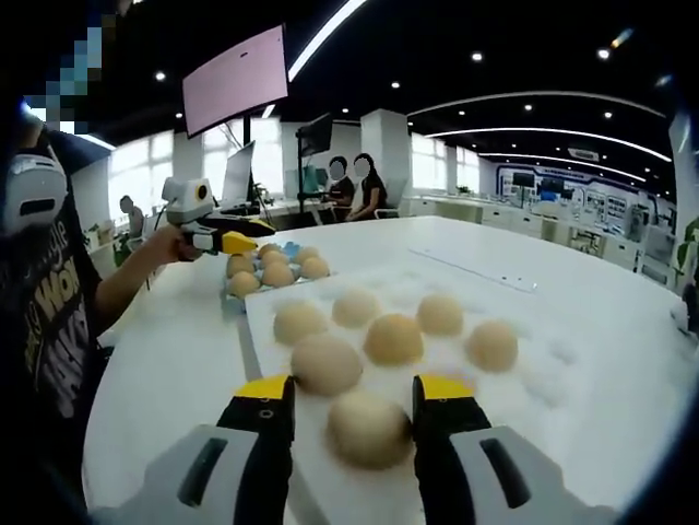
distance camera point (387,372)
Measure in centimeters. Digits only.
13.4

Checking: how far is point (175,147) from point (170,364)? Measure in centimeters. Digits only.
526.8

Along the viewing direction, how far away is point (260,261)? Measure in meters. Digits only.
0.323

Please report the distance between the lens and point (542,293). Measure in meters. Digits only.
0.280

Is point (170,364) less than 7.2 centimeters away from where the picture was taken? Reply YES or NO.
NO

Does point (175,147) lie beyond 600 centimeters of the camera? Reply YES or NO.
NO

